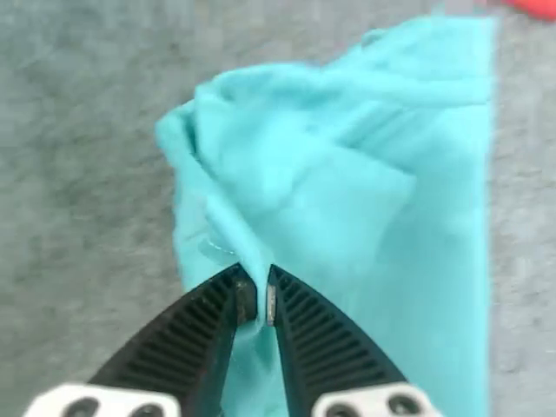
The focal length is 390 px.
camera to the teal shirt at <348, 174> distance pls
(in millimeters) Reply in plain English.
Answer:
Measured from the camera, the teal shirt at <348, 174> is 149 mm away.
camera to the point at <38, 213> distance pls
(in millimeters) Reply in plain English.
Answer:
Measured from the camera, the point at <38, 213> is 148 mm away.
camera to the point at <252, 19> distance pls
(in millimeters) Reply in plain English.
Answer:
Measured from the camera, the point at <252, 19> is 151 mm away.
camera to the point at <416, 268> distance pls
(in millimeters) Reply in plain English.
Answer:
Measured from the camera, the point at <416, 268> is 161 mm away.
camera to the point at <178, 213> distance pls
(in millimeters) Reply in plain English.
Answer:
Measured from the camera, the point at <178, 213> is 150 mm away.
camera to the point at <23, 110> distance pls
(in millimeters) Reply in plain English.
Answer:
Measured from the camera, the point at <23, 110> is 141 mm away.
